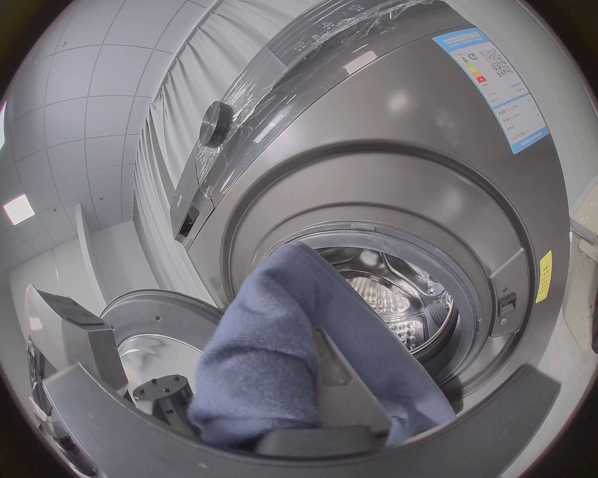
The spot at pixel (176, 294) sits 25.5 cm from the camera.
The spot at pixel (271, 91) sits 11.7 cm from the camera.
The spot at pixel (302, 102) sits 11.5 cm from the camera.
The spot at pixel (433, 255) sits 11.2 cm from the camera.
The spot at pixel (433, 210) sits 10.5 cm from the camera.
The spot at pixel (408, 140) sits 9.3 cm from the camera.
